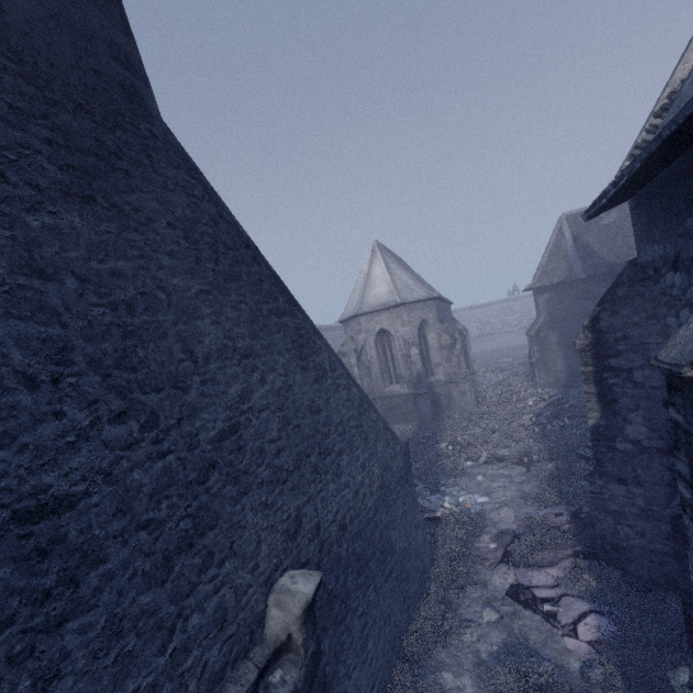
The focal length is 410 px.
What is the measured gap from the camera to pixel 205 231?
14.8 ft

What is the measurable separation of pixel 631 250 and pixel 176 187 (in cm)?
2825

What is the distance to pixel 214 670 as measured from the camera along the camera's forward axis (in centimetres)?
345

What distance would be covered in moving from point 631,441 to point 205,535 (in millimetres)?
7353

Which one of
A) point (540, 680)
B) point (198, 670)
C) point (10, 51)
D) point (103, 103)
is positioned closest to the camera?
point (10, 51)

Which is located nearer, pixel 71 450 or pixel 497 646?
pixel 71 450

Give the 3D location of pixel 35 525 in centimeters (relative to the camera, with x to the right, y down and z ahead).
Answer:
(-185, 107, 239)

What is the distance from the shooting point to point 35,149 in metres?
2.93

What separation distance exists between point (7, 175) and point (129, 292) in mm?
1054

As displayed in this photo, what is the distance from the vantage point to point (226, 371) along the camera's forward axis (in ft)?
14.2

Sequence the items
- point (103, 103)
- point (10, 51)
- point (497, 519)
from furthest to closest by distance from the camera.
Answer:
point (497, 519)
point (103, 103)
point (10, 51)

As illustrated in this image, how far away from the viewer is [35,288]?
8.93ft

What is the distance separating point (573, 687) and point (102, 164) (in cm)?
892

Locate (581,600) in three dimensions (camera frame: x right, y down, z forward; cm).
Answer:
(436, 473, 731)

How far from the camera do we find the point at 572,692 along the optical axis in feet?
18.5

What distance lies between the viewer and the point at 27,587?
2.28 meters

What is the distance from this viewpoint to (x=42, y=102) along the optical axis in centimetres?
306

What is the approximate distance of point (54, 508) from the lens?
8.25ft

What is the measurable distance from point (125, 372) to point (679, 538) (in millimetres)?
7802

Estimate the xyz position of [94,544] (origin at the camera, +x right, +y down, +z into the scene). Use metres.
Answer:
(-1.70, 1.34, 2.71)

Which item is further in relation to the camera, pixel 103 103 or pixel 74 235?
pixel 103 103

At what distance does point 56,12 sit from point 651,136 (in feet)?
25.5

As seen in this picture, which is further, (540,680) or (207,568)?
(540,680)
